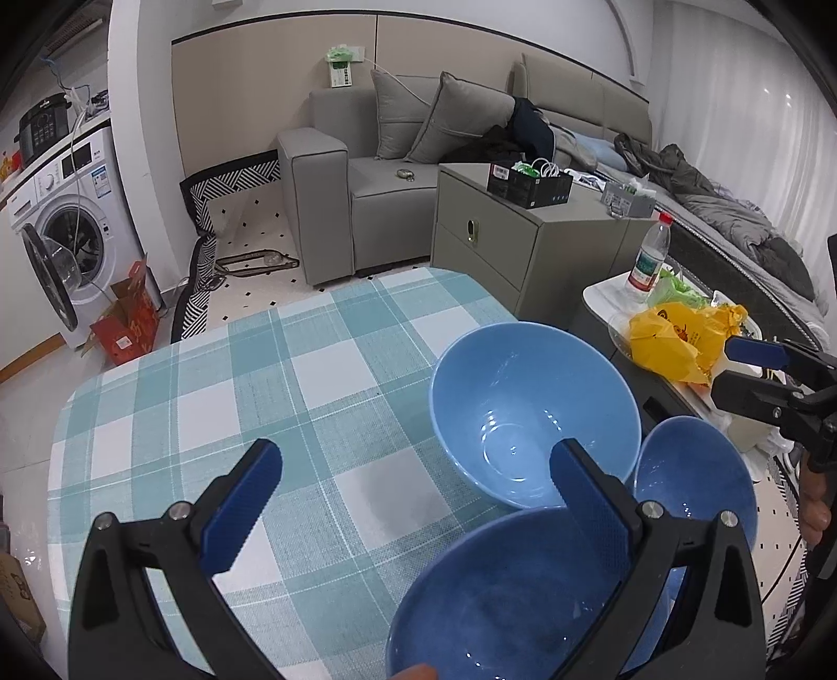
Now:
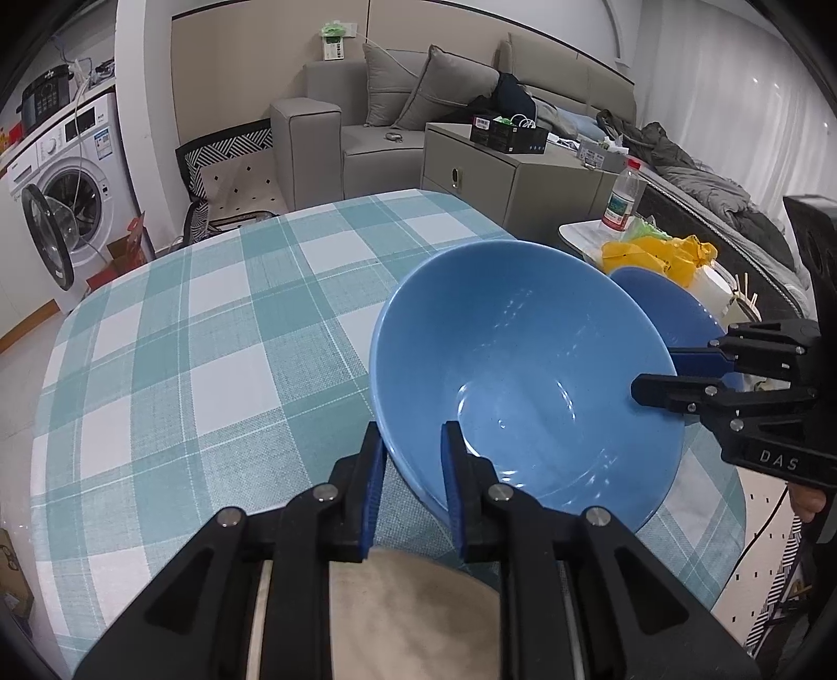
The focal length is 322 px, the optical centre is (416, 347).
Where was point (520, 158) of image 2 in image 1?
[543, 215]
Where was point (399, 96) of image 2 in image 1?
[411, 126]
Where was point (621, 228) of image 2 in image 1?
[649, 288]
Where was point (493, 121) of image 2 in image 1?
[512, 169]
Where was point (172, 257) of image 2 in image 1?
[159, 358]
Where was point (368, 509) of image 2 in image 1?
on the gripper
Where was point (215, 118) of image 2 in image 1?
[220, 149]
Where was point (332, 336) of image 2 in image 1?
[329, 503]
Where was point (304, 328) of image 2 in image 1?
[299, 489]
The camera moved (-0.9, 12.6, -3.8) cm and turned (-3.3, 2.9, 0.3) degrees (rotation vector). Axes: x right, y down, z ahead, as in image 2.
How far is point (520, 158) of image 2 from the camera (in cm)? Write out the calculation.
Same point in image 1: (543, 215)
Lens distortion: too large to triangulate
Depth: about 61.4 cm
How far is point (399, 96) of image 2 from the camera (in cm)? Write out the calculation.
Same point in image 1: (411, 126)
Lens distortion: too large to triangulate
Depth: about 118.9 cm
